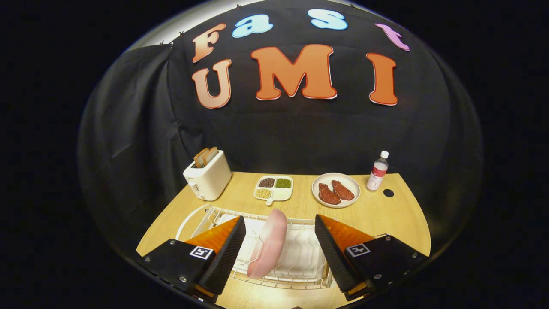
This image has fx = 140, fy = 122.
<question>Need depth of the round dish seen at (335, 190) from the camera.</question>
<answer>47.4cm</answer>
<question>What depth does the camera see the spot at pixel (212, 98) at?</question>
<answer>58.7cm</answer>
<question>Estimate the camera's range to the boxy toaster seen at (208, 177).</question>
<answer>45.3cm</answer>
<question>Please report the distance between the lens and the spot at pixel (236, 117).</question>
<answer>61.6cm</answer>
<question>Range to the plastic bottle seen at (378, 172)?</question>
<answer>40.6cm</answer>
